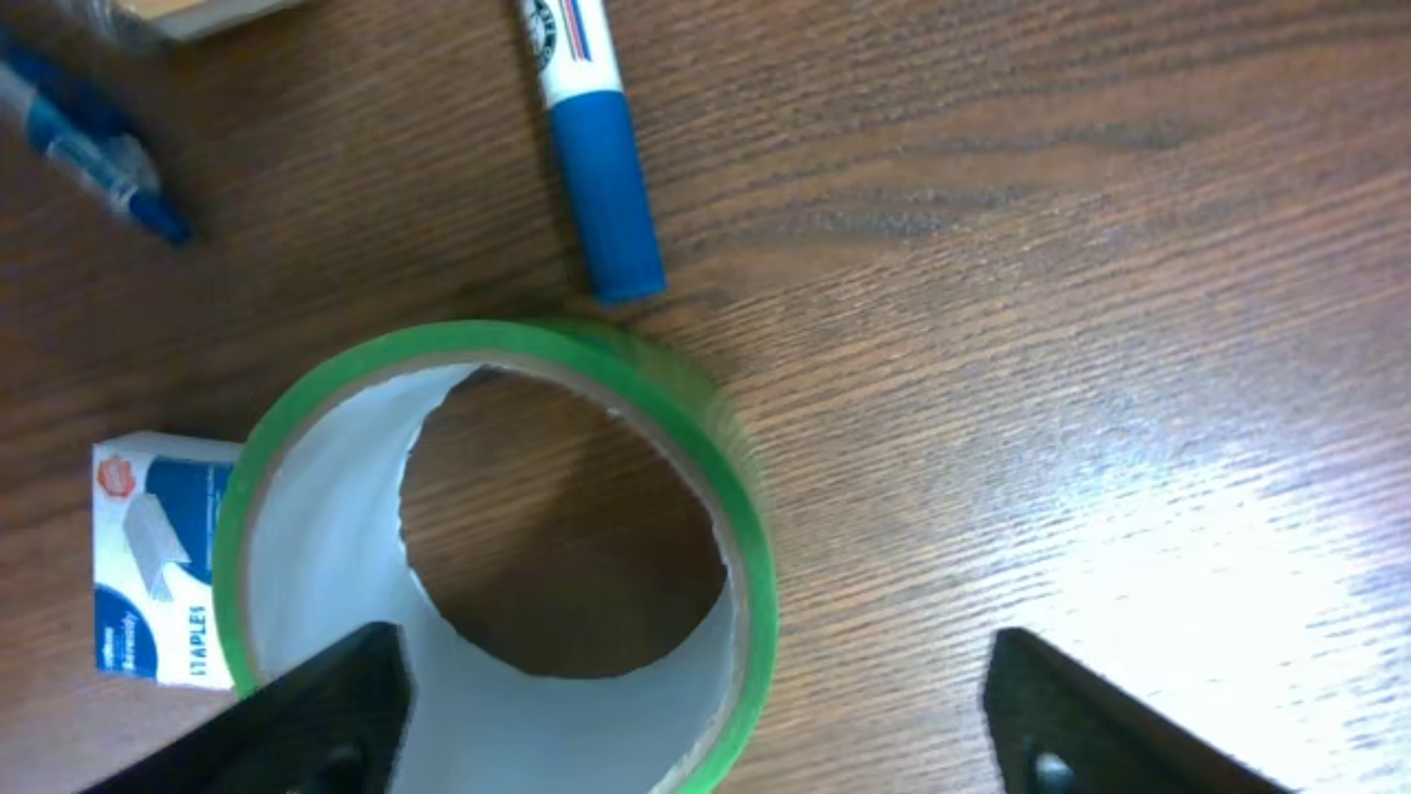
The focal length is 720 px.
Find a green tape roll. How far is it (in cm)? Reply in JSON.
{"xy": [512, 731], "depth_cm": 14.3}
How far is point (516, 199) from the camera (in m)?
0.15
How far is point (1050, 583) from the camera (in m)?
0.15
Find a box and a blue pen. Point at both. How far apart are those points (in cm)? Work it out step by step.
Box: at (159, 473), depth ≈ 14.6 cm
Blue pen: at (76, 129), depth ≈ 14.7 cm
Difference in the image plane ≈ 7.3 cm
Depth difference = 14.7 − 14.6 = 0.1 cm
Distance = √(difference in the image plane² + depth difference²) = √(7.3² + 0.1²) = 7.3 cm
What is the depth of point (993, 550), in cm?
15.3
